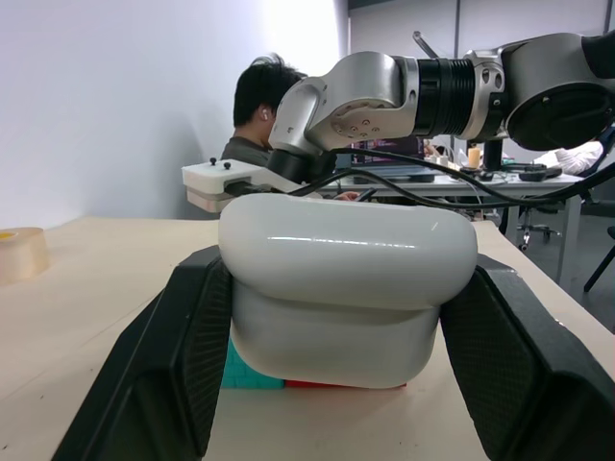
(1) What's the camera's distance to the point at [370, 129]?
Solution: The point at [370, 129] sits about 29.5 centimeters away.
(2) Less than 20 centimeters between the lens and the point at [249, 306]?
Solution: Yes.
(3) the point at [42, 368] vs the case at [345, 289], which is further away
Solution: The farther one is the point at [42, 368].
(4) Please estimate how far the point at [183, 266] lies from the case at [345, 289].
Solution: I'd say 3.4 centimeters.
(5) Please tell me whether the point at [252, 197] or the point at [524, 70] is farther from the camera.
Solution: The point at [524, 70].
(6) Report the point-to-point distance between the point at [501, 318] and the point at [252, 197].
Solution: 5.5 centimeters or so.
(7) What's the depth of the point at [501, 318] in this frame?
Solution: 6.6 centimeters from the camera.
